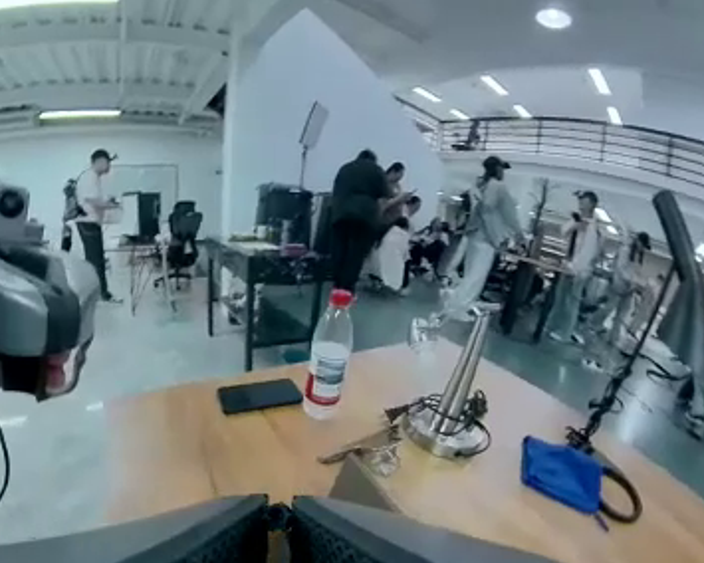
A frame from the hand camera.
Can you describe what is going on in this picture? A gripper's jaws point toward a tabletop holding a few everyday items, including a phone, a plastic bottle and a metal stand with a cable around it. Behind it is a large, bright indoor space where several people are standing or sitting around other tables and equipment. A railing runs along an upper level at the back.
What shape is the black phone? A flat rectangle
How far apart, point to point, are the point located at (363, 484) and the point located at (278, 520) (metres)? 0.14 m.
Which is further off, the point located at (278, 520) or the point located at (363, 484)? The point located at (363, 484).
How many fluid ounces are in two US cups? 16 fluid ounces
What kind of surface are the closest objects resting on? A light wooden tabletop
